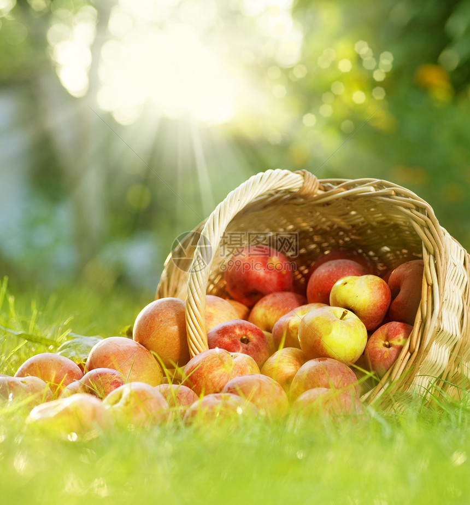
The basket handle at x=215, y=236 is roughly 2.2 cm across.
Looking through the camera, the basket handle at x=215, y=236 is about 78.3 cm away.
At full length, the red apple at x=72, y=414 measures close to 7.2 cm.
